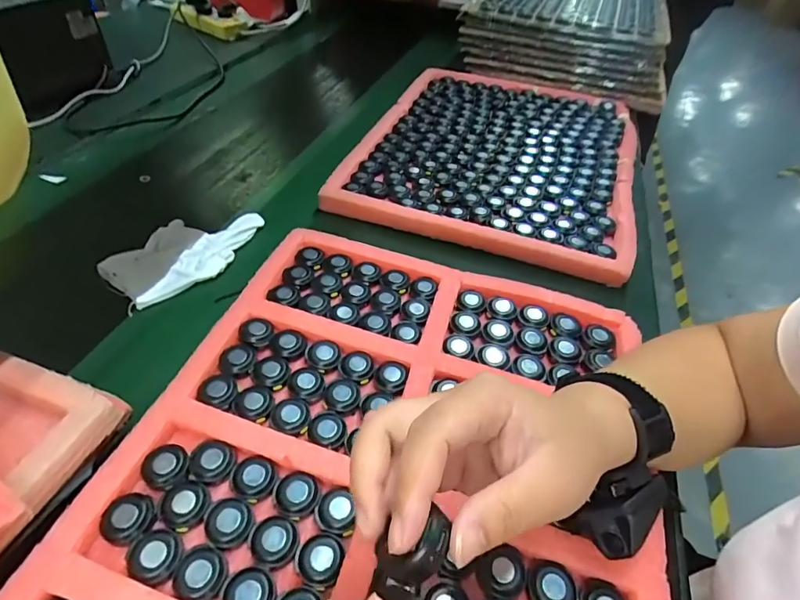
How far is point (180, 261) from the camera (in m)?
0.488
